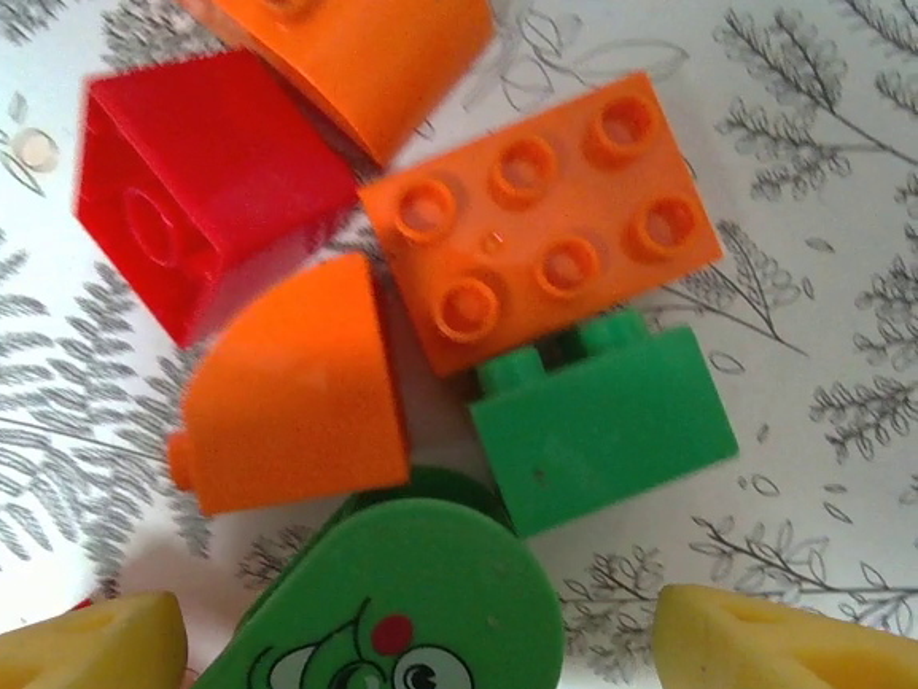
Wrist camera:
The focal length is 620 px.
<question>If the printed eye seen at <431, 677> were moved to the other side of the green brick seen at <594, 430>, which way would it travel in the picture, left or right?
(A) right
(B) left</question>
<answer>(A) right</answer>
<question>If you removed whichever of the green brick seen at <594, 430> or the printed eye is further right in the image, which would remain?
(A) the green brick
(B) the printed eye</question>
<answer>(B) the printed eye</answer>
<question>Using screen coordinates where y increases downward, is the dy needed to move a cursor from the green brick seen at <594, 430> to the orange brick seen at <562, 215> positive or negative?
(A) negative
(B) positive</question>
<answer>(A) negative</answer>
